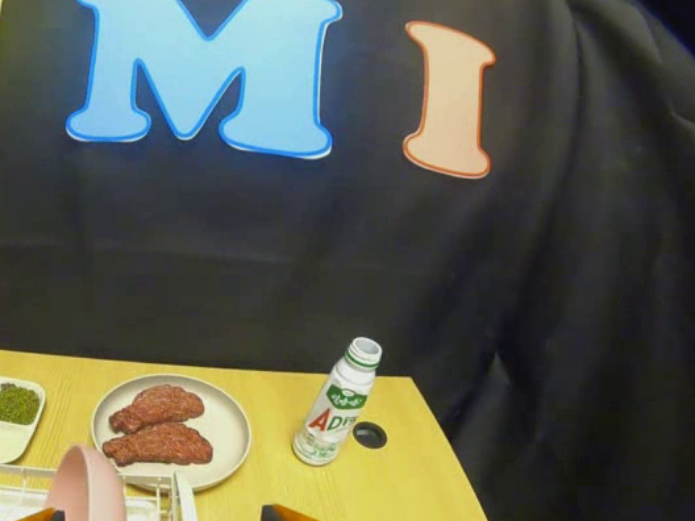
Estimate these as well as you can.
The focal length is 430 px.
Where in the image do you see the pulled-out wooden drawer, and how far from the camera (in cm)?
No pulled-out wooden drawer in view.
